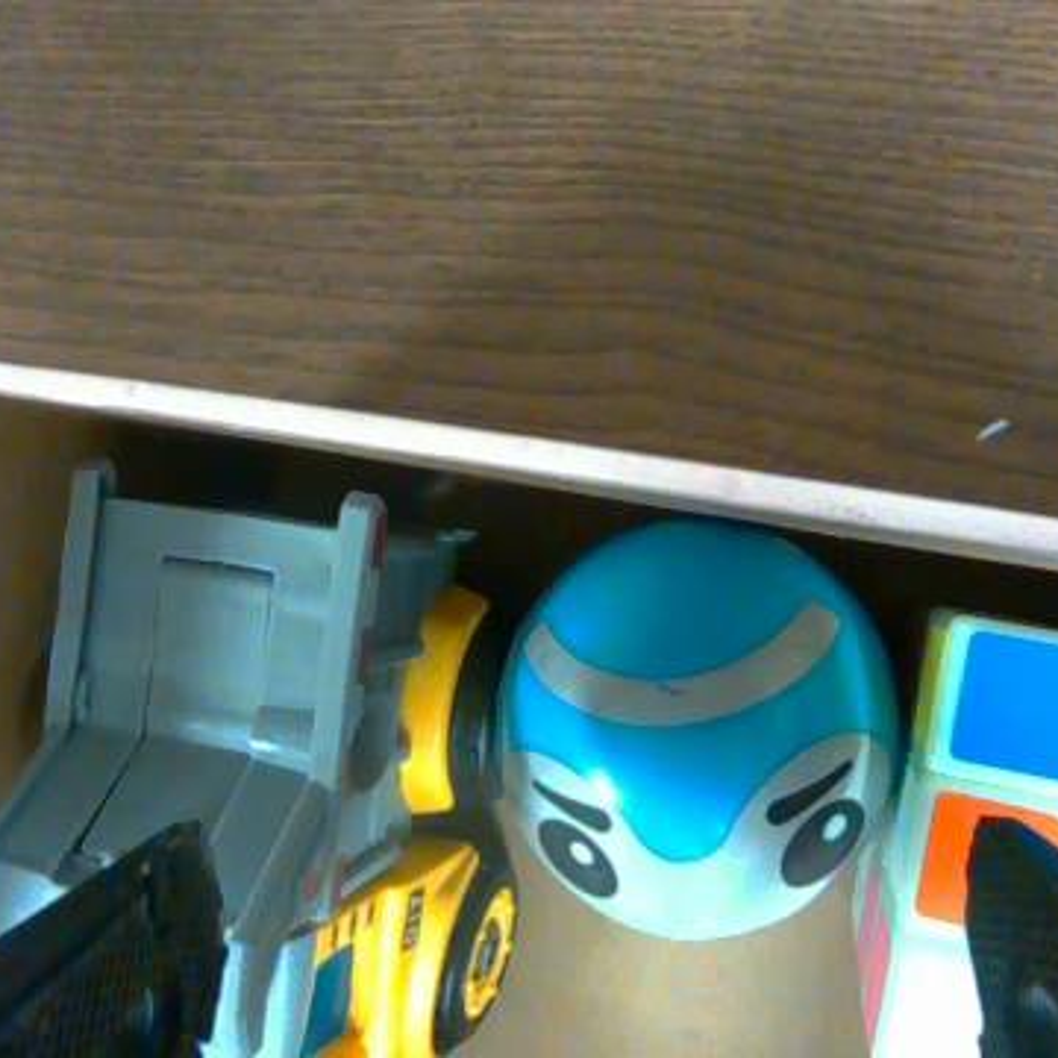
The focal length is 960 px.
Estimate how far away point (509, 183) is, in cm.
18.8
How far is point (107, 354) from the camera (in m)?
0.211
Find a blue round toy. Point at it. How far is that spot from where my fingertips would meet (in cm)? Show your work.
Where the fingertips would meet: pixel (565, 875), depth ≈ 9.5 cm
Blue round toy: pixel (697, 695), depth ≈ 12.0 cm
Ahead = object depth - fingertip depth = 12.0 - 9.5 = 2.5 cm
Right of the fingertips ≈ 1.7 cm
Down from the fingertips ≈ -1.4 cm
Total distance = √(ahead² + right² + down²) = √(2.5² + 1.7² + (-1.4)²) = 3.3 cm
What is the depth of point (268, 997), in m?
0.115
